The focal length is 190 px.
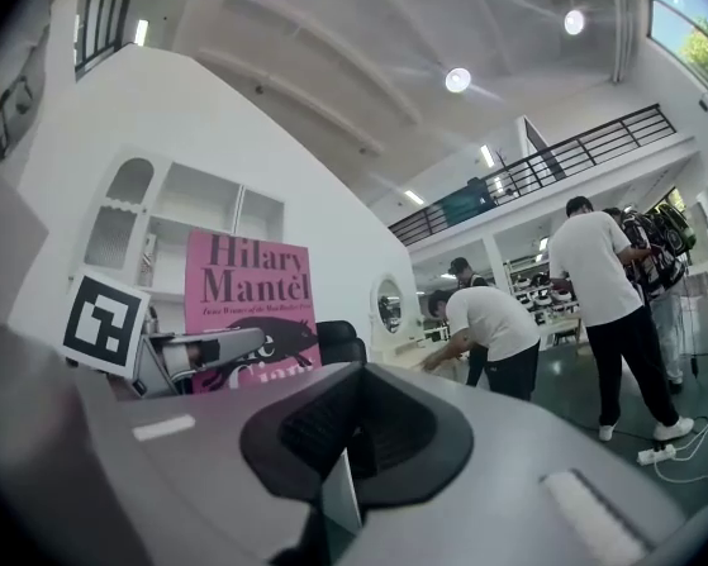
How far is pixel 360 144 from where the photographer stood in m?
3.87

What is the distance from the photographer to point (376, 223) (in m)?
2.27

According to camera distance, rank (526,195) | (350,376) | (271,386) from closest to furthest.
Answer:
(271,386) → (350,376) → (526,195)

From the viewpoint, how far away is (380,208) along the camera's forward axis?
5252mm

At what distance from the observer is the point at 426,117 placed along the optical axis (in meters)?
3.07

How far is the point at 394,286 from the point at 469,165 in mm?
4126

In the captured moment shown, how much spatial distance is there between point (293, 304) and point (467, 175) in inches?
211.97

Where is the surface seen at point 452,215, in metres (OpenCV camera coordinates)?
(2.147, -1.449, 3.704)

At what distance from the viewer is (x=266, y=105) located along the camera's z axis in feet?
8.98

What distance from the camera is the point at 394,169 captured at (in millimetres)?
4355

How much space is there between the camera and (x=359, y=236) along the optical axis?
1.95 meters

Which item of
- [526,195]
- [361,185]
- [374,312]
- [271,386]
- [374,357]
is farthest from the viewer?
[361,185]

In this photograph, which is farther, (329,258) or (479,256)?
(479,256)

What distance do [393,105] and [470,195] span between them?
2507 millimetres

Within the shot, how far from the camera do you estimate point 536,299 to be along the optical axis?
8.838 feet

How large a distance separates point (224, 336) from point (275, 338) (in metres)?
0.07

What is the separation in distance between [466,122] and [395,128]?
1.62m

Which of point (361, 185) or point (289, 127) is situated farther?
point (361, 185)

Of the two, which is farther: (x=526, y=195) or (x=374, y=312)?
(x=526, y=195)

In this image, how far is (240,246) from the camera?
8.64 inches

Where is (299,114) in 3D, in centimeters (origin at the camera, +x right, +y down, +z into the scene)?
(-118.2, -345.3, 307.3)

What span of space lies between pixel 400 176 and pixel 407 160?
1.583ft

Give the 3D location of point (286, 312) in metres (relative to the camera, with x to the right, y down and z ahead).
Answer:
(-0.089, 0.039, 0.249)
